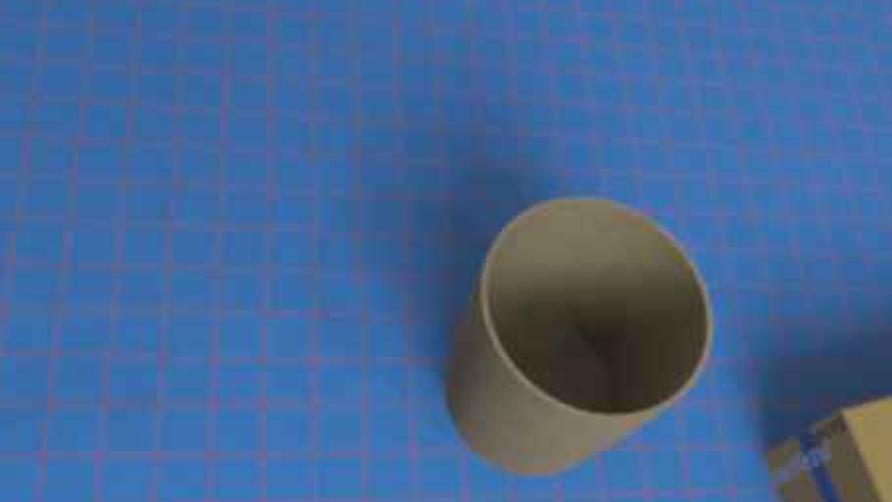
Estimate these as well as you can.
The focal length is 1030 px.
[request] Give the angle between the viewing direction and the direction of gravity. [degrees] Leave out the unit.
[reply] 29
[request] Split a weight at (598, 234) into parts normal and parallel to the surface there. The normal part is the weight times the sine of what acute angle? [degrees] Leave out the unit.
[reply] 3
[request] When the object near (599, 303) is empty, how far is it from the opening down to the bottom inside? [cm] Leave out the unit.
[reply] 6
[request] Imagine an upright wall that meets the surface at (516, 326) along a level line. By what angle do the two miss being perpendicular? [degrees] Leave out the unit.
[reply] 0
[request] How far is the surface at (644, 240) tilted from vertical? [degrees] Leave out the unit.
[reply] 2
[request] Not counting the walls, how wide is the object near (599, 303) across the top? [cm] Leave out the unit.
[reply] 6
